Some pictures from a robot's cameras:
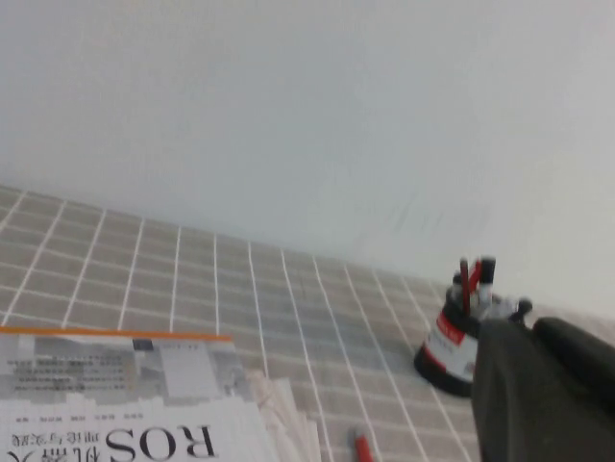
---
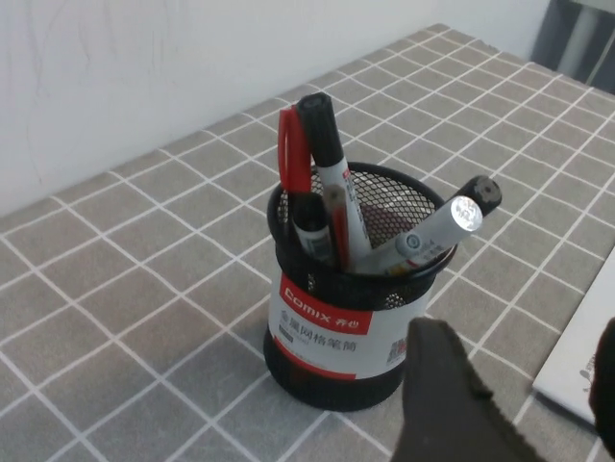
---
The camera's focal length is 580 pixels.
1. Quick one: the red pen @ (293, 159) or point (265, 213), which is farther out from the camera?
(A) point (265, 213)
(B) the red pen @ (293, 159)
A
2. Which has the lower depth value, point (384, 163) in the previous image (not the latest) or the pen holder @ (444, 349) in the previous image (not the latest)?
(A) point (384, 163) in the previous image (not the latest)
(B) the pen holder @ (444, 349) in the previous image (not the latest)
B
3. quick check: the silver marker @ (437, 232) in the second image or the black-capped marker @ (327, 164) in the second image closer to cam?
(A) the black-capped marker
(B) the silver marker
B
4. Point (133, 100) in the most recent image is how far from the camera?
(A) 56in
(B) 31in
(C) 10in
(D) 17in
D
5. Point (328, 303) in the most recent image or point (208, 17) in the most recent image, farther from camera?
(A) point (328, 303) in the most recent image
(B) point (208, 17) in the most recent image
B
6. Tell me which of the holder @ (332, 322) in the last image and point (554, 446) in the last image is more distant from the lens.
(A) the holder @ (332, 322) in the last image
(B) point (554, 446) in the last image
B
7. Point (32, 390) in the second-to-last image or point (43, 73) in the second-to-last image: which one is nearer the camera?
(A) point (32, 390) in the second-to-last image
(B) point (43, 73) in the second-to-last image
A
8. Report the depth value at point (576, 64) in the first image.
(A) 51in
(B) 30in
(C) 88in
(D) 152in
B
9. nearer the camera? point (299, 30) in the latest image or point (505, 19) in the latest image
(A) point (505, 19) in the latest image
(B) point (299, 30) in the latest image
B
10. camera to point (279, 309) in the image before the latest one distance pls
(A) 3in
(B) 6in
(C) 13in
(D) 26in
D
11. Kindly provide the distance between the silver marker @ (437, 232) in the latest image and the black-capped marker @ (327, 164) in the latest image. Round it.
3in.
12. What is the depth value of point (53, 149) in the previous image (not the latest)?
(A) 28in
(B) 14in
A
